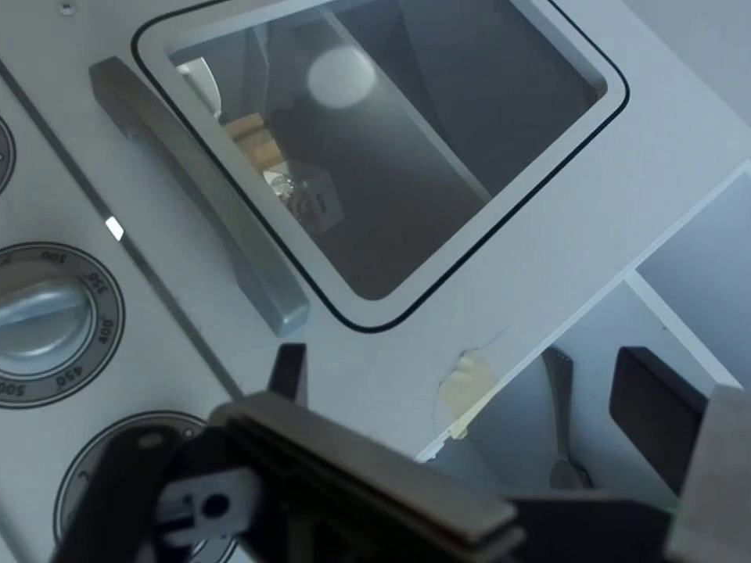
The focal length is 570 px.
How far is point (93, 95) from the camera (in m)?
0.230
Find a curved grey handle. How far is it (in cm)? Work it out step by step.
Position in the image: (148, 123)
Endpoints: (101, 61), (302, 324)
Apparent size = √((302 − 101)² + (324 − 61)²) = 331 px
True size ≈ 12.5 cm
Distance from the camera = focal length × true size / apparent size = 570 × 12.5 / 331 = 21.5 cm
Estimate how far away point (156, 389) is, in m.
0.196
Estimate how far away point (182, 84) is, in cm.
24.1
